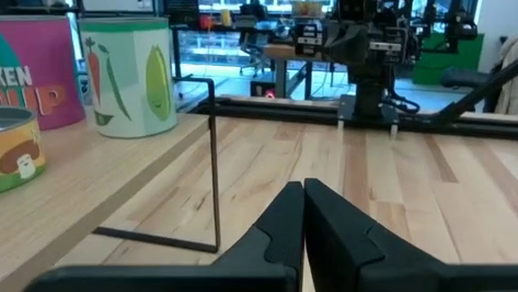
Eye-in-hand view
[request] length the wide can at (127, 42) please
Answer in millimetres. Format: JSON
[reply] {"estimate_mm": 83}
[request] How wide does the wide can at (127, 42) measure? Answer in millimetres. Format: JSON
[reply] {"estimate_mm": 56}
